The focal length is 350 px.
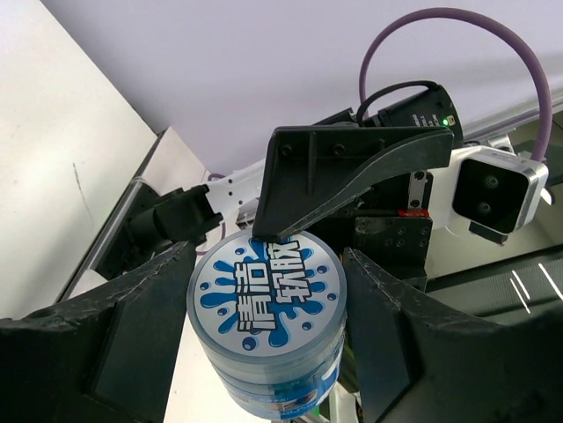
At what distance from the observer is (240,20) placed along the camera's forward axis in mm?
603

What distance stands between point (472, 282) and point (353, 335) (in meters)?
4.75

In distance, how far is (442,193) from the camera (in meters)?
0.23

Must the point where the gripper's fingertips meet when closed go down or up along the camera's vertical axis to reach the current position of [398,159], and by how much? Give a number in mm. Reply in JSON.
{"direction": "up", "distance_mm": 46}

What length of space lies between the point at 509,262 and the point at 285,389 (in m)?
4.88

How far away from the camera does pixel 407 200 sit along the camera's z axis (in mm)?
224

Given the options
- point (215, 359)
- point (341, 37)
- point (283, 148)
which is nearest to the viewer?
point (215, 359)

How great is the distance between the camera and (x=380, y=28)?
600mm

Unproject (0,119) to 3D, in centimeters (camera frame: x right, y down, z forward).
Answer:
(-35.3, -12.0, 42.9)

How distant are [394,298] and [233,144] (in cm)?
72.5

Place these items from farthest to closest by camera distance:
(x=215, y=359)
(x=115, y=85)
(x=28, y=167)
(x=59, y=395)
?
(x=115, y=85) → (x=28, y=167) → (x=215, y=359) → (x=59, y=395)

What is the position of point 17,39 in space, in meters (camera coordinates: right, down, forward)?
(-0.380, -0.252, 0.492)

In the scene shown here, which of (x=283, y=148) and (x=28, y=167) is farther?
(x=28, y=167)

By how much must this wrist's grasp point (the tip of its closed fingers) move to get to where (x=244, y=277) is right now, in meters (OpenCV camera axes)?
(-0.009, 0.009, -0.009)

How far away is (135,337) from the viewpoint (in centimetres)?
8.8

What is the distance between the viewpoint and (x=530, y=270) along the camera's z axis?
13.261 ft

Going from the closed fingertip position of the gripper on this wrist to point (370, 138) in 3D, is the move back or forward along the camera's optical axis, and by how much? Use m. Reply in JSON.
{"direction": "forward", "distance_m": 0.041}

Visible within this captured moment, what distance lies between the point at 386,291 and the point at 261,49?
2.085 feet

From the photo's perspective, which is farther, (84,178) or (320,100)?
(320,100)

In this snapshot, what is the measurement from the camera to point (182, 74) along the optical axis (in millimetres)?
672

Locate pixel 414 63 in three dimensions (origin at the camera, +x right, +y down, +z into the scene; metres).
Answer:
(0.246, -0.278, 0.634)

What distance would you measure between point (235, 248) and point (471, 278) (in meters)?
4.76

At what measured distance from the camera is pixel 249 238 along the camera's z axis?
0.516 feet

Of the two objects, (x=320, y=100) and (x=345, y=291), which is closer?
(x=345, y=291)

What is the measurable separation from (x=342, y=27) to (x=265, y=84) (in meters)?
0.17

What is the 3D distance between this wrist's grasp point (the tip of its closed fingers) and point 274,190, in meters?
0.04

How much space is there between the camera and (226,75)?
67.0 centimetres
